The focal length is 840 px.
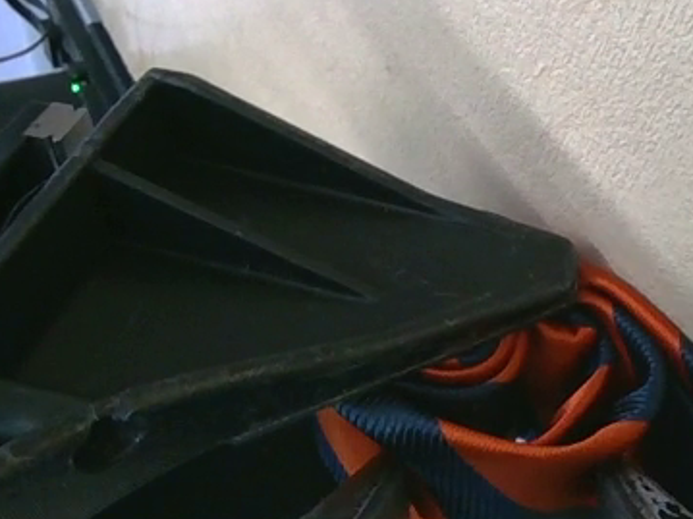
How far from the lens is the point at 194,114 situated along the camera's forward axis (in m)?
0.152

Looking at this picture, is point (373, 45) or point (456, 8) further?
point (373, 45)

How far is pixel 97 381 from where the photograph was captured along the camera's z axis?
13.0 centimetres

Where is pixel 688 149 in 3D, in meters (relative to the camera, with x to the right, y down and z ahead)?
(0.051, -0.017, 0.120)

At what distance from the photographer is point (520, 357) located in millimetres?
147

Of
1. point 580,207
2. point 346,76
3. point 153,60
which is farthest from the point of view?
point 153,60

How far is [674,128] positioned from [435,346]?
5.1 centimetres

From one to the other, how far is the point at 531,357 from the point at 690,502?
3.6 cm

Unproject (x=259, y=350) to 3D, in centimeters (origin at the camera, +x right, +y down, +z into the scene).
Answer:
(-1.2, 1.4, 13.1)

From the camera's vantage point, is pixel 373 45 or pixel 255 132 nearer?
pixel 255 132

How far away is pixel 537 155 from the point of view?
157mm

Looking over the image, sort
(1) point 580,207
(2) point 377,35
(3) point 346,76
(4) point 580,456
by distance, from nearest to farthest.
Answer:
(4) point 580,456 < (1) point 580,207 < (2) point 377,35 < (3) point 346,76

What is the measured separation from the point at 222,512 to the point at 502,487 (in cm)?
5.9

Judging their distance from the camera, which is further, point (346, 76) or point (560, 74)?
point (346, 76)

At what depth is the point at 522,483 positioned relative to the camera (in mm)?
133

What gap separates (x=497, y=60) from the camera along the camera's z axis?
160 millimetres

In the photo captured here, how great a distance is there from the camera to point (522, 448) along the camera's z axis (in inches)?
5.14

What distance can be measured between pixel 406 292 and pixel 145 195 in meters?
0.043

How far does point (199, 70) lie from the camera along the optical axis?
1.184ft

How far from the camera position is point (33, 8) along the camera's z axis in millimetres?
590

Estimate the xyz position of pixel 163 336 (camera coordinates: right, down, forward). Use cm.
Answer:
(-2.7, 1.2, 13.5)

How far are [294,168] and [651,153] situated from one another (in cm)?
6.2

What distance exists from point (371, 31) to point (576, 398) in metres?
0.108
